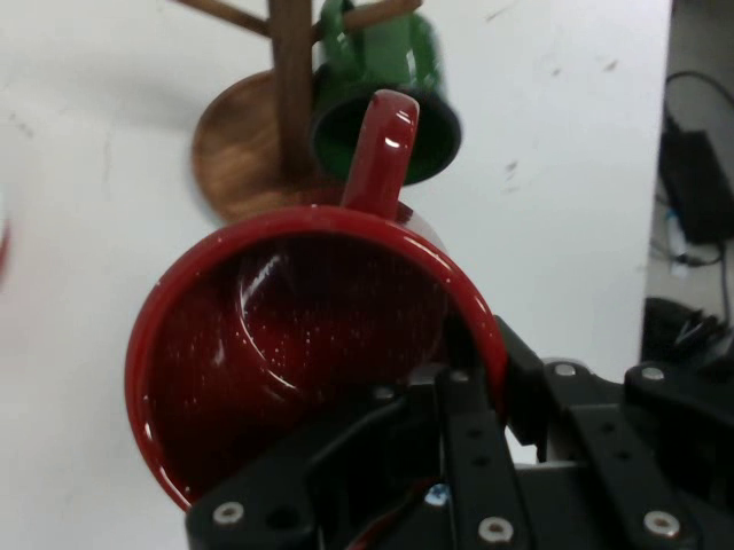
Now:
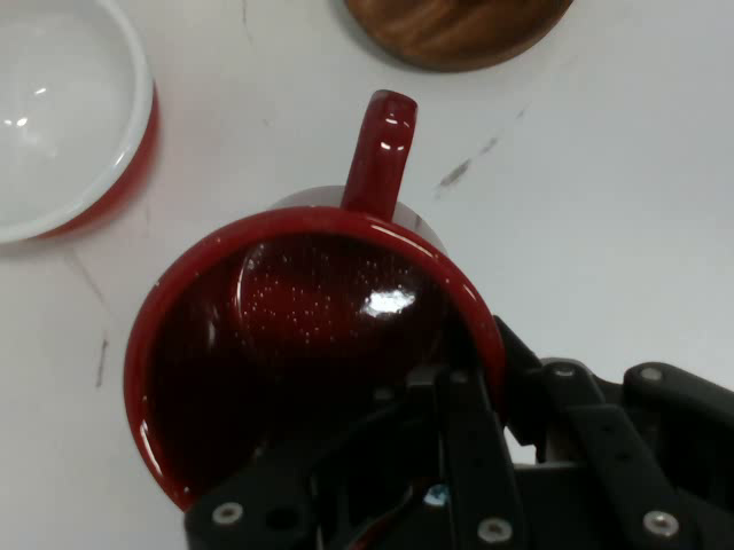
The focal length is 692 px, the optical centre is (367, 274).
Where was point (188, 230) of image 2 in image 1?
[15, 354]
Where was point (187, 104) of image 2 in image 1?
[39, 240]
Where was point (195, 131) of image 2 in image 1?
[42, 264]
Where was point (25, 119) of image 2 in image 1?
out of view
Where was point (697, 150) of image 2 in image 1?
hidden
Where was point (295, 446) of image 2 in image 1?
on the gripper
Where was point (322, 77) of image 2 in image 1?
[169, 235]
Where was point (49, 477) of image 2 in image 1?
out of view
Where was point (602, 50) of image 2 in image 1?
hidden
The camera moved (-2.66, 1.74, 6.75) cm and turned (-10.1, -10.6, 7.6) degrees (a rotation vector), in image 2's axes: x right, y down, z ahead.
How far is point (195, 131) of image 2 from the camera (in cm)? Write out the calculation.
Same point in image 1: (42, 264)
Lens distortion: small
Without the rotation = (42, 264) rotated by (10.1, 10.6, -7.6) degrees = (178, 178)
Disparity in y = 178 - 131 = 47 px
Pixels from centre = 178 - 274 = -96 px
Depth = (focal length × move down - pixels from centre × move ahead) / disparity = (692 × 1.74 - (-96) × 6.75) / 47 = (1204.08 - (-648)) / 47 = 1852.08 / 47 = 39.4 cm
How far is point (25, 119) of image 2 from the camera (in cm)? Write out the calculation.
Same point in image 1: out of view, so can't triangulate
Depth ≈ 40.0 cm
